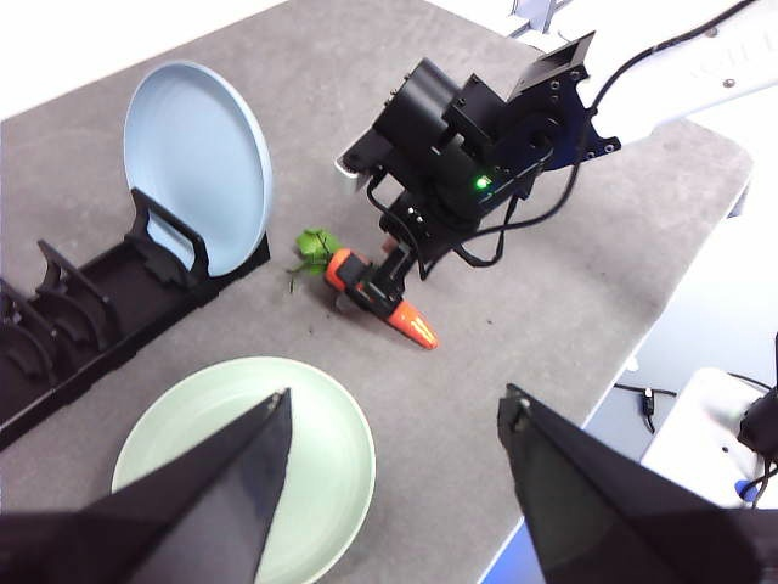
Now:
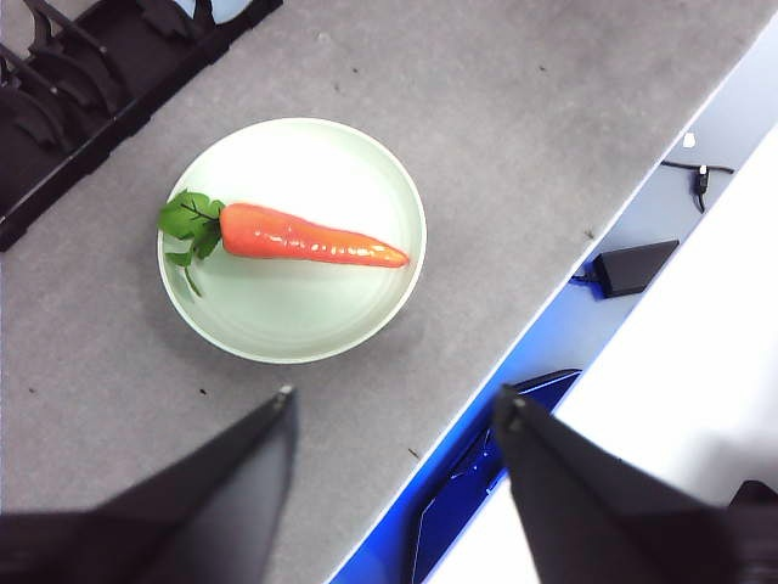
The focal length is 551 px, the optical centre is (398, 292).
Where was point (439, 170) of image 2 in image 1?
[399, 409]
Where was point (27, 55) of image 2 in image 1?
[32, 294]
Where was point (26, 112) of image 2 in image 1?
[19, 346]
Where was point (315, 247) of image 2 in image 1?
hidden
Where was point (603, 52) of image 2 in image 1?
[540, 310]
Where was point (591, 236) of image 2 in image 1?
hidden
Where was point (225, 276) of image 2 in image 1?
hidden
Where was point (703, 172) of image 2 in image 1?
[648, 394]
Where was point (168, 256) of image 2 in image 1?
hidden
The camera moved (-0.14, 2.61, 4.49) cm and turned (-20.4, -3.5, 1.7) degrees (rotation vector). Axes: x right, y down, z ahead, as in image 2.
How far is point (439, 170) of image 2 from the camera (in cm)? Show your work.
Match in image 1: (399, 409)
Lens distortion: small
With the camera's turn undone = (399, 409) rotated by (20.4, 3.5, -1.7) degrees = (433, 210)
Parallax in y = 210 − 170 = 40 px
Pixels from centre = 210 − 292 = -82 px
Depth = (focal length × move down − pixels from centre × move ahead) / parallax = (551 × 2.61 − (-82) × 4.49) / 40 = (1438.11 − (-368.18)) / 40 = 1806.29 / 40 = 45.2 cm
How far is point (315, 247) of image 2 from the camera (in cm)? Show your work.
Match in image 1: hidden, so can't triangulate
Estimated depth ≈ 40.8 cm
